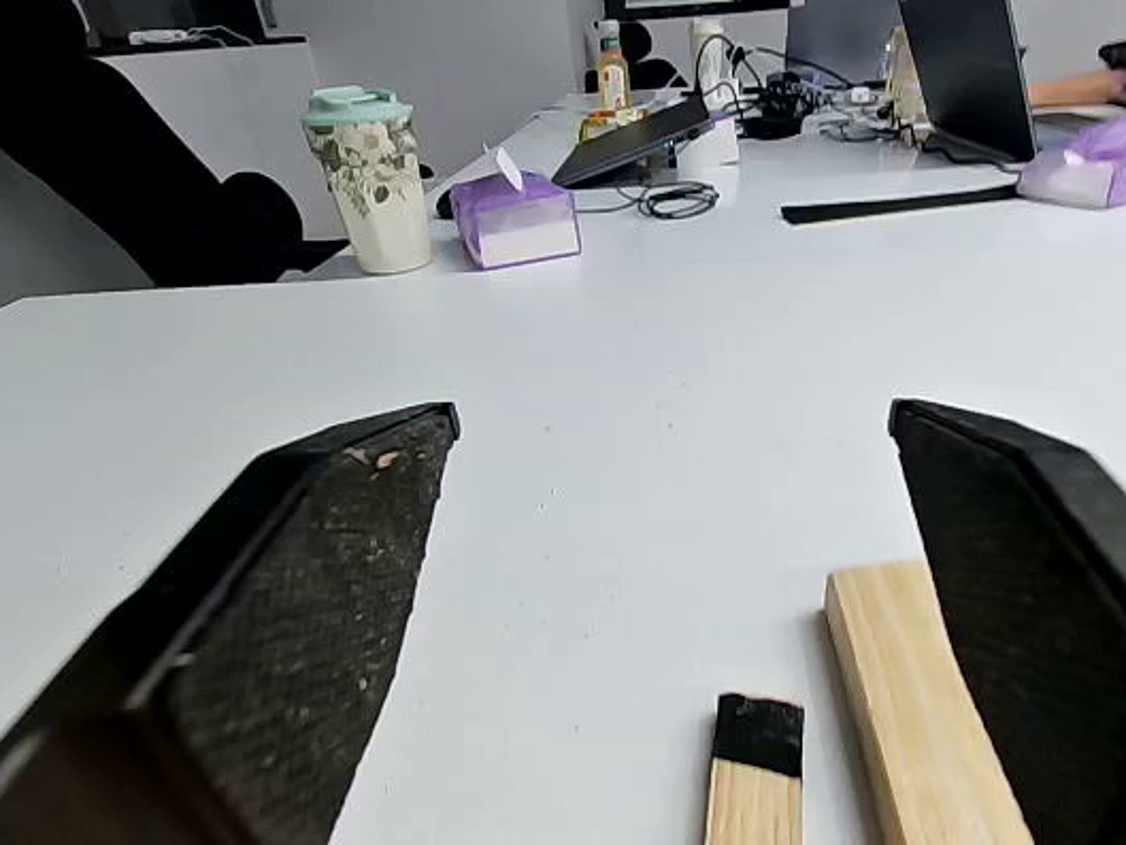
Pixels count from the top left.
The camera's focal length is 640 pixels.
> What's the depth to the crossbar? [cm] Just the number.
17.9
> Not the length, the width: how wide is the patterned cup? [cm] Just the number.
7.2
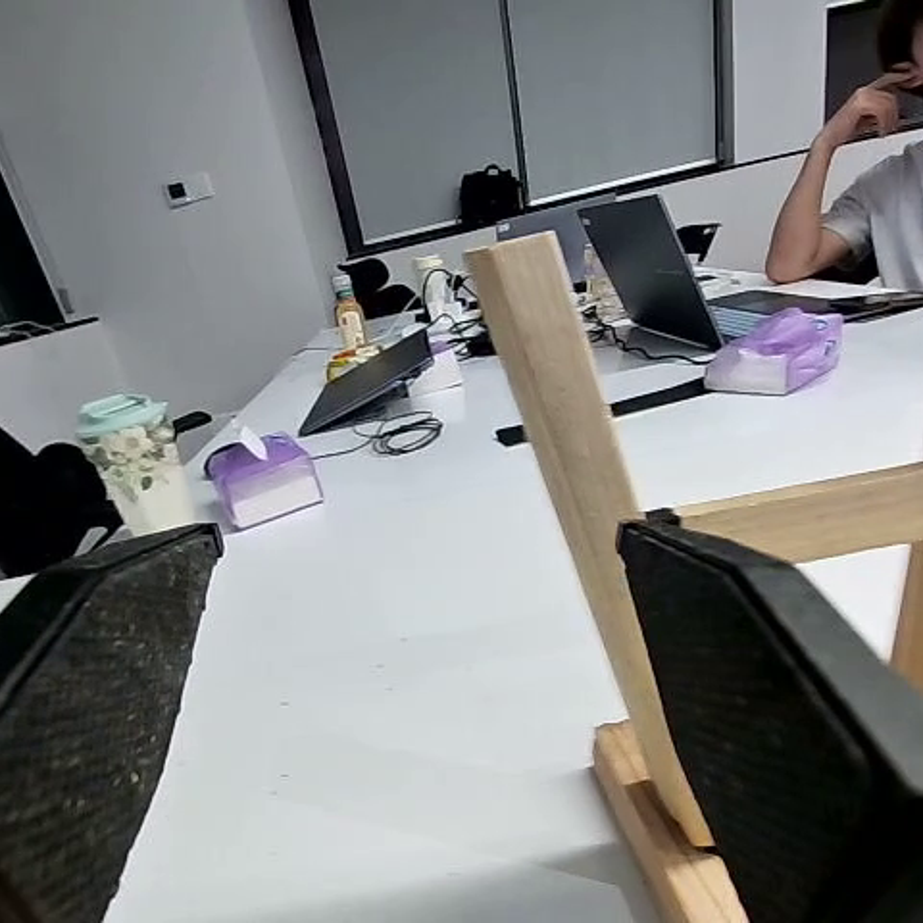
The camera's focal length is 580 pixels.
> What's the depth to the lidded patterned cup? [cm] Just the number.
53.4
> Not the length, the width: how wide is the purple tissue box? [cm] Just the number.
10.0
